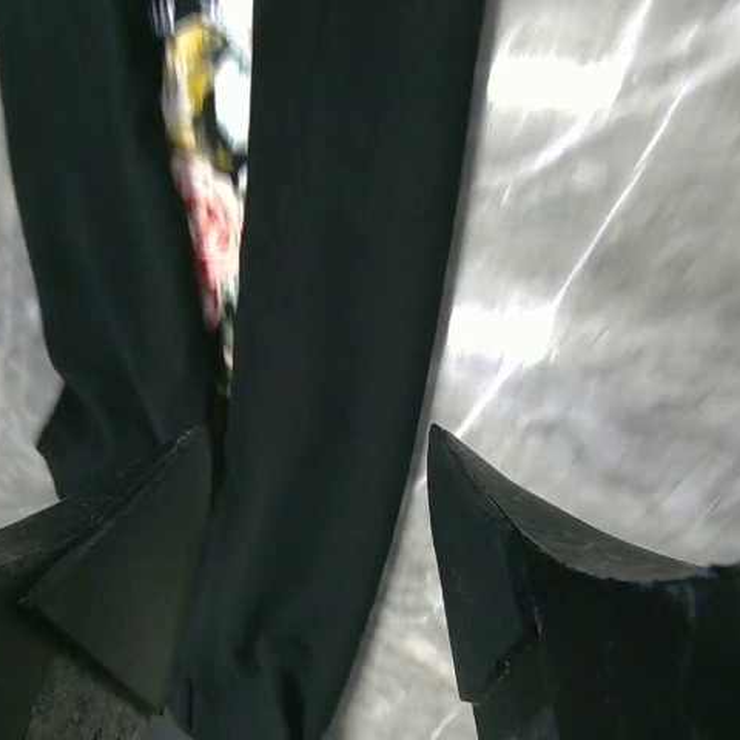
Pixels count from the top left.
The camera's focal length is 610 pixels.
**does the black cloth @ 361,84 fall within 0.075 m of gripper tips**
No.

